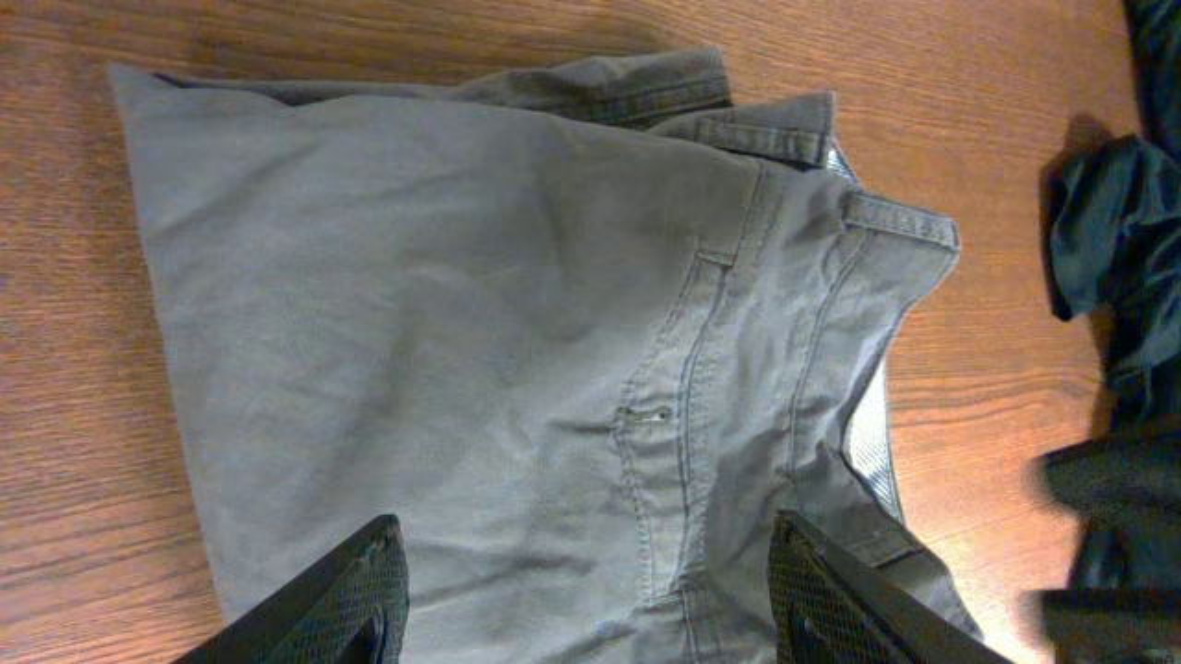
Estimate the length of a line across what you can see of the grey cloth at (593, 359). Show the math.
Physical size ≈ 27.3 cm
Endpoints: (169, 371), (885, 351)
Apparent size = √((885 − 169)² + (371 − 351)²) = 716 px
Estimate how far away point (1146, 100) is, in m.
0.481
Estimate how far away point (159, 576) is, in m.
0.188
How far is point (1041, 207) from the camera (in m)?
0.415
